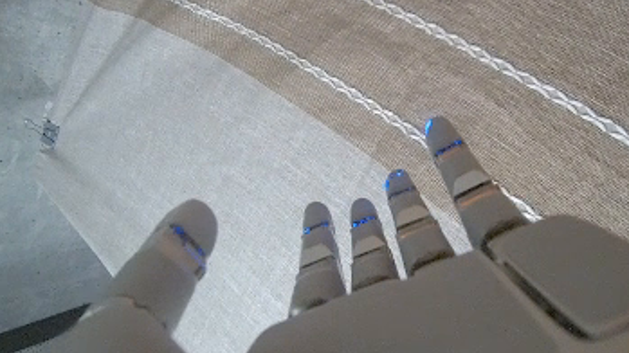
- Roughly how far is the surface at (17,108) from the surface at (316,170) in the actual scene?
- 69.7 cm
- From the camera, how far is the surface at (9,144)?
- 92.3 cm
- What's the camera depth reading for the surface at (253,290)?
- 60.1 cm
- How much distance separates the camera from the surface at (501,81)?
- 40.3 cm
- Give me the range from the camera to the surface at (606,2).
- 35.2 cm
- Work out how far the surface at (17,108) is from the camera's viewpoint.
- 88.4 cm
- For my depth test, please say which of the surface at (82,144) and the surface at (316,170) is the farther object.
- The surface at (82,144)
